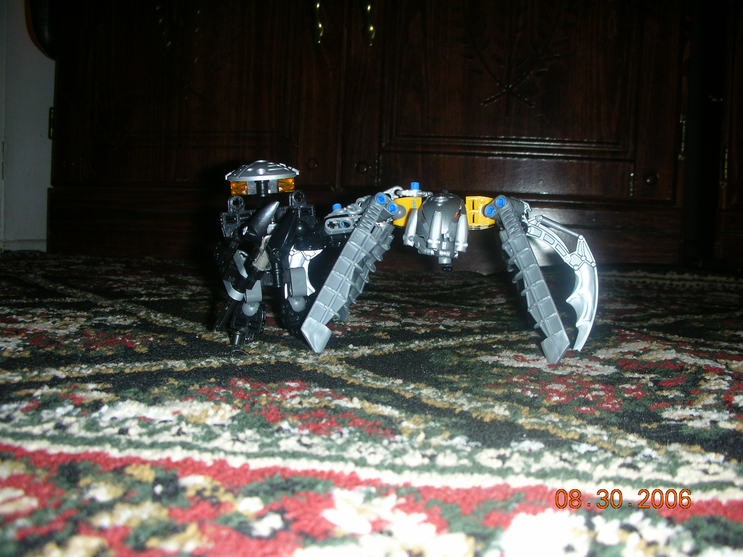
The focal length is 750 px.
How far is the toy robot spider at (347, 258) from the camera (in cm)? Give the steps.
Edge pixels: (215, 250), (599, 283)
Physical span ≈ 22.0 cm
Apparent span = √((599 - 215)² + (283 - 250)²) = 385 px
Distance from the camera = focal length × physical span / apparent span = 750 × 22.0 / 385 = 42.9 cm
